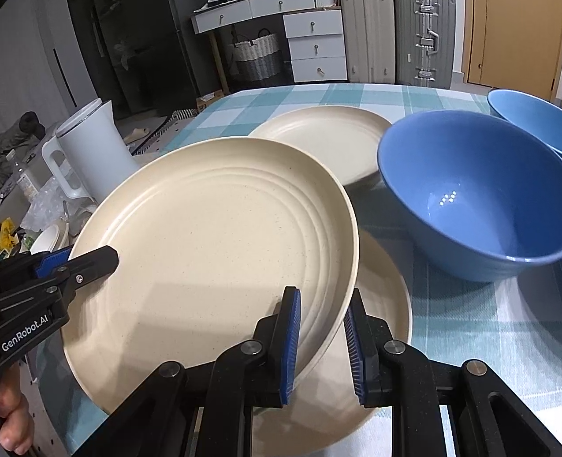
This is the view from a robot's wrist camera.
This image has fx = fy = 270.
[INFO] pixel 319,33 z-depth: 144.0 cm
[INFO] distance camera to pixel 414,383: 5.3 cm
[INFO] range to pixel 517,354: 13.4 cm
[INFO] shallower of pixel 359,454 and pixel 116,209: pixel 359,454
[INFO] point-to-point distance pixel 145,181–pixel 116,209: 3.1 cm
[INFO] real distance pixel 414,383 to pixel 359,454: 13.7 cm
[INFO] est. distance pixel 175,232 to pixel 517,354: 27.2 cm
